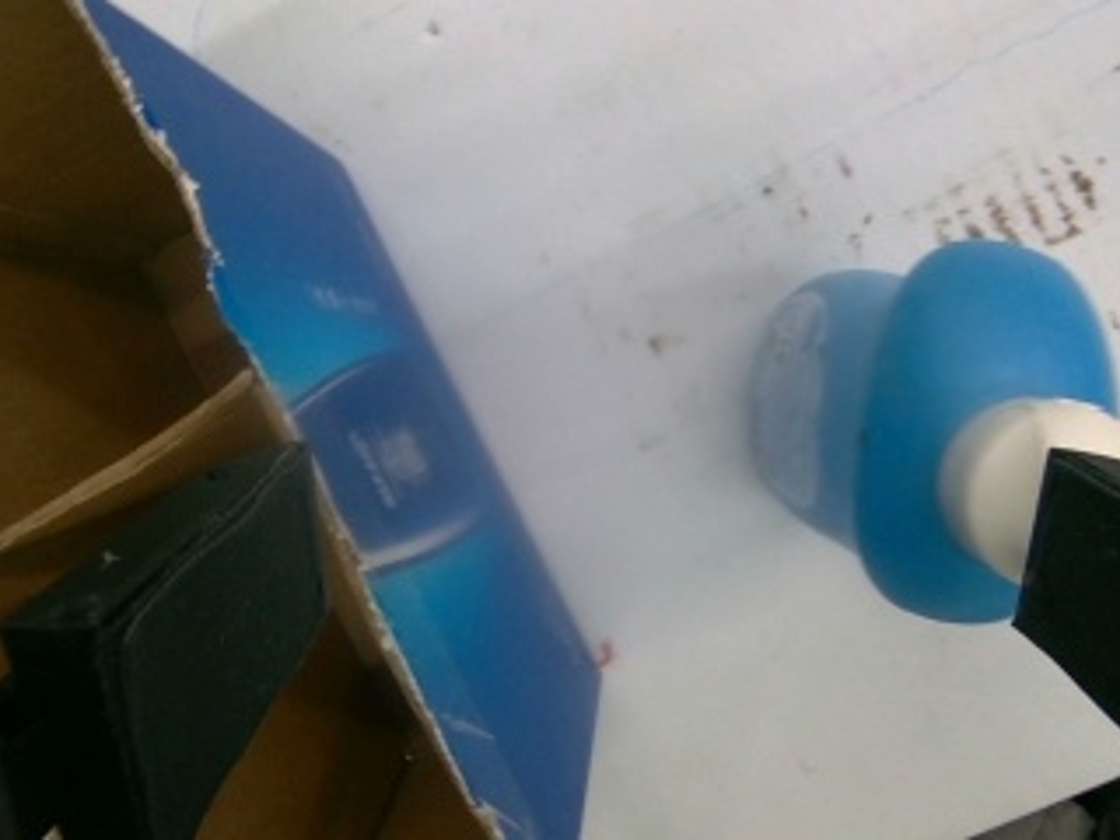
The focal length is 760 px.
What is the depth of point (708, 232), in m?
0.31
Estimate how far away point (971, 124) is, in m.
0.30
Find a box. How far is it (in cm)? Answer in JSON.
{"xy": [131, 306], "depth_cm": 29.6}
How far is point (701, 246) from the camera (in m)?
0.31
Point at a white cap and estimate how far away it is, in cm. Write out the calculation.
Location: (1002, 446)
Endpoints: (955, 535), (1096, 410)
Span in pixels = √((1096 − 955)² + (535 − 410)²) = 188 px
Real span ≈ 3.1 cm
Depth = focal length × real span / span in pixels = 760 × 3.1 / 188 = 12.5 cm
